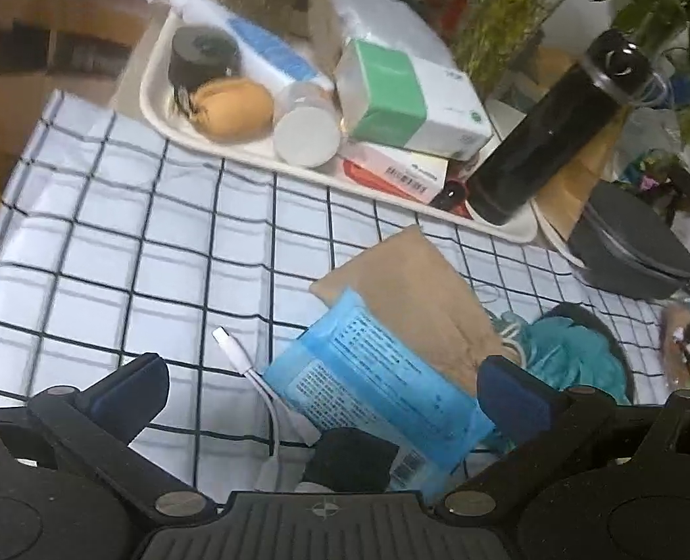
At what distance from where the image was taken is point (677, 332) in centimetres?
58.0

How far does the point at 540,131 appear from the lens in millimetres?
432

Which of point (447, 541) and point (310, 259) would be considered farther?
point (310, 259)

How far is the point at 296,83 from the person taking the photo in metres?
0.39

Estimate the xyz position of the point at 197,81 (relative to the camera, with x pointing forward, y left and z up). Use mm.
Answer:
(365, 120, 162)

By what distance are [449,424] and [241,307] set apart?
0.489 ft

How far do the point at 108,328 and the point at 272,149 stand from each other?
0.658 ft

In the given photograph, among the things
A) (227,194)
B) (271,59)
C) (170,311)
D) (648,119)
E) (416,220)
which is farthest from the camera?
(648,119)

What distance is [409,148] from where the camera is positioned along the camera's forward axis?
1.423 feet

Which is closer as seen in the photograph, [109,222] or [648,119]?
[109,222]

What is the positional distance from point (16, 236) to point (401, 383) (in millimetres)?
255

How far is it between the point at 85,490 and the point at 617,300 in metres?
0.64

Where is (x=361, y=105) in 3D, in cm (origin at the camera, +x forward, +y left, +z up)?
(38.6, -1.4, 14.4)

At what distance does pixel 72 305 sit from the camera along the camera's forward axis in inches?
9.87

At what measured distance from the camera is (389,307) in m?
0.34

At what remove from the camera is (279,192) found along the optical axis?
0.38 m

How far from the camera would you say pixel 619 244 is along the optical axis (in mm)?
487

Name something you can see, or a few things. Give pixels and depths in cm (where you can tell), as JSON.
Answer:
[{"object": "blue wipes pack", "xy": [375, 381], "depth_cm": 28.8}, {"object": "brown paper bag", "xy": [421, 296], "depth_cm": 33.8}, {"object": "white cable", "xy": [263, 388]}]
